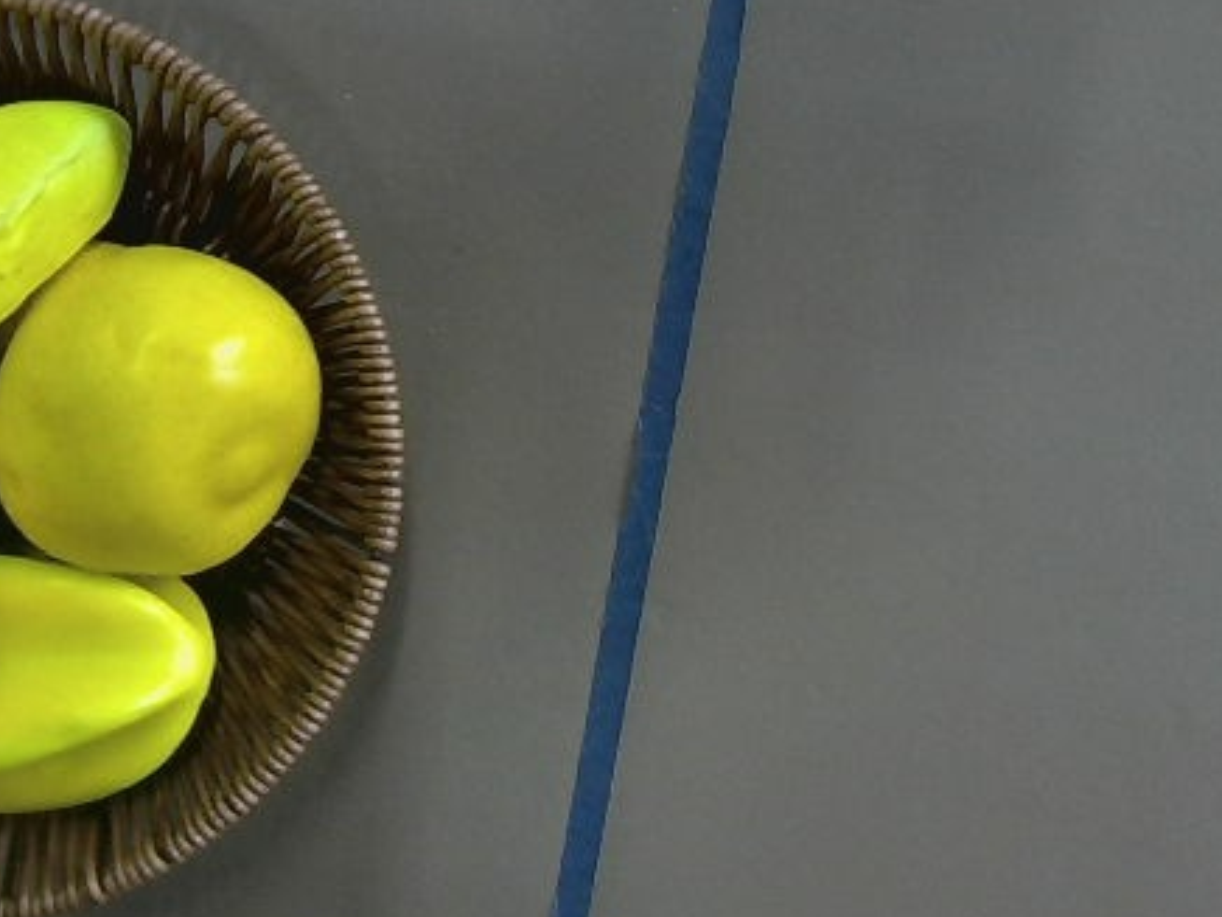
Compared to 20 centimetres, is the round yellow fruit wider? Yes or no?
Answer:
No
